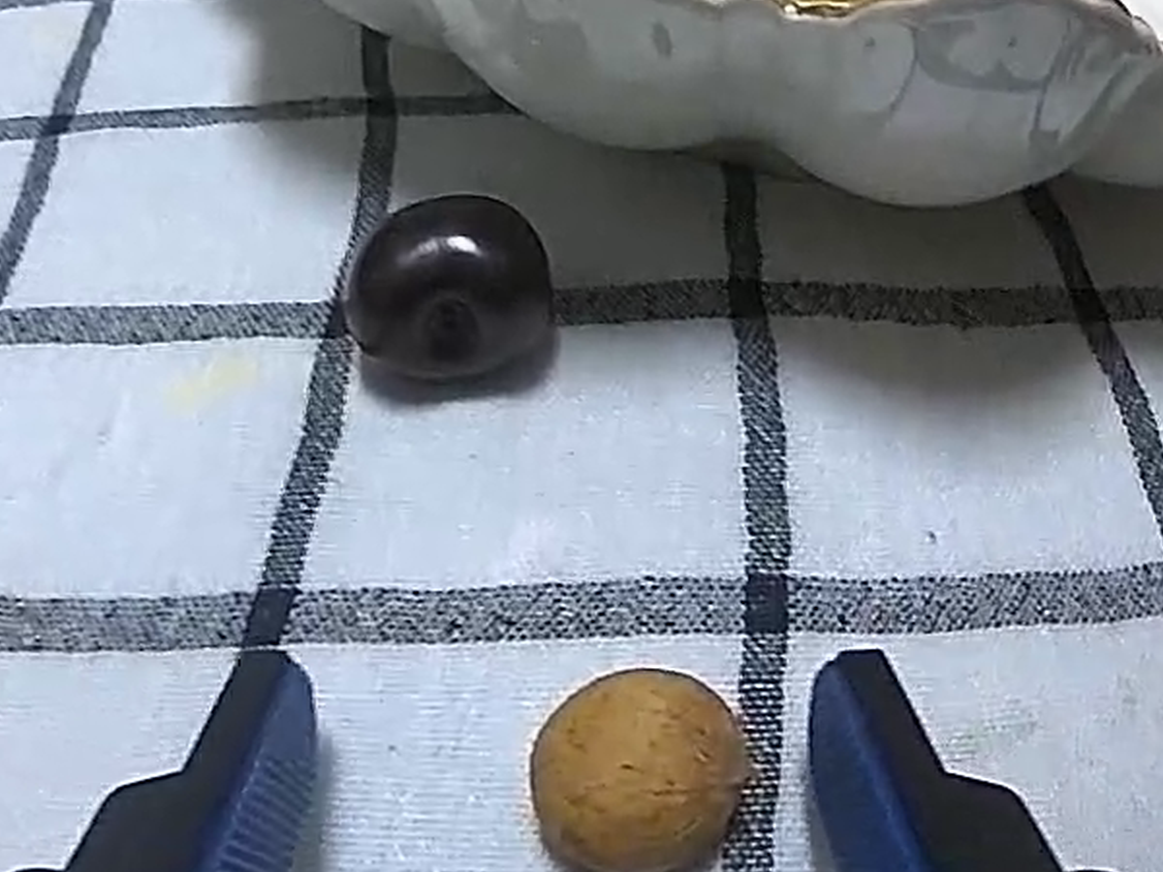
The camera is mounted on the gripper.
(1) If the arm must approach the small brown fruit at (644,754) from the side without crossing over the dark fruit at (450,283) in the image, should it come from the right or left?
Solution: Right
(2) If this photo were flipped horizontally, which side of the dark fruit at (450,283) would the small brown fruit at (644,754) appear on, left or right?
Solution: Left
